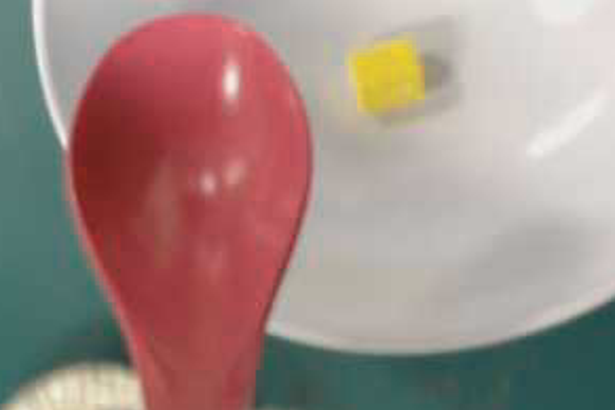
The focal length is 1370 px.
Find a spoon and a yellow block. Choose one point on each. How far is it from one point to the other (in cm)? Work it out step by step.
Spoon: at (172, 241), depth ≈ 17.1 cm
Yellow block: at (383, 72), depth ≈ 30.8 cm
Difference in the image plane ≈ 6.8 cm
Depth difference = 30.8 - 17.1 = 13.7 cm
Straight-line distance = √(difference in the image plane² + depth difference²) = √(6.8² + 13.7²) = 15.3 cm
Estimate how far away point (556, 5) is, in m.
0.308
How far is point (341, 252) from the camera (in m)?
0.292
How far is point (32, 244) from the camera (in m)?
0.345
